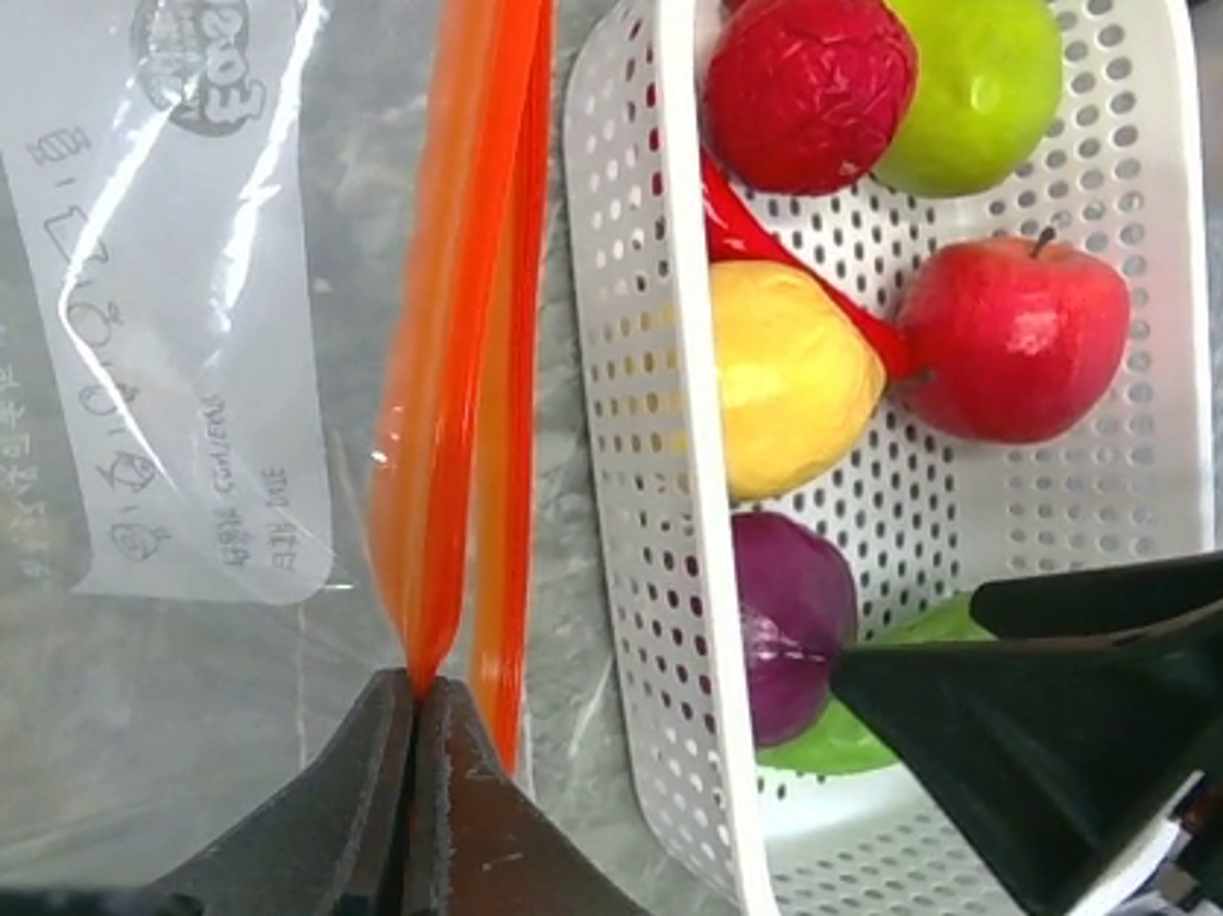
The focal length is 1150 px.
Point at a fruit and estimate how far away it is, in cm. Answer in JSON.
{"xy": [1013, 323], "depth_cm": 38.4}
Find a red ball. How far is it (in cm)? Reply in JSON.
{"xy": [811, 77], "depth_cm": 34.0}
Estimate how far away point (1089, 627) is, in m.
0.335
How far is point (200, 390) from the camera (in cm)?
31.8
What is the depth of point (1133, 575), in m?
0.325
